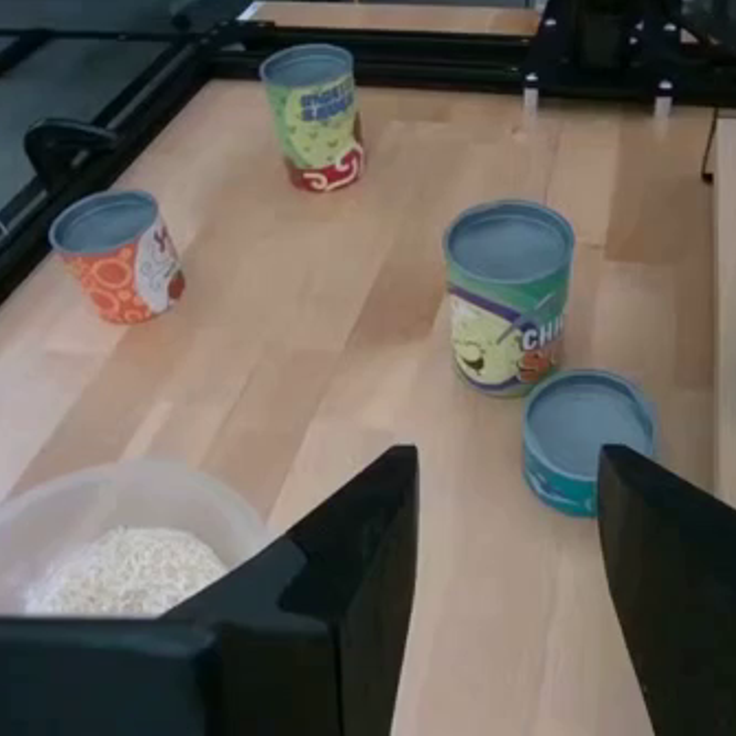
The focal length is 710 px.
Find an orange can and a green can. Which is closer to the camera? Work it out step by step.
Orange can: pixel (113, 242), depth ≈ 43.0 cm
Green can: pixel (508, 240), depth ≈ 35.5 cm
Comparison: 35.5 < 43.0
Closer to the camera: green can
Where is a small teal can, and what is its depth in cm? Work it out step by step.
Location: (592, 414)
Edges: (589, 370), (589, 515)
Apparent size = 515 - 370 = 145 px
Physical size ≈ 7.1 cm
Distance from the camera = focal length * physical size / apparent size = 710 * 7.1 / 145 = 34.8 cm
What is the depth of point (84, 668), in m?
0.036
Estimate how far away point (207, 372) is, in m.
0.418
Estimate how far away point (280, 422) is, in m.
0.389
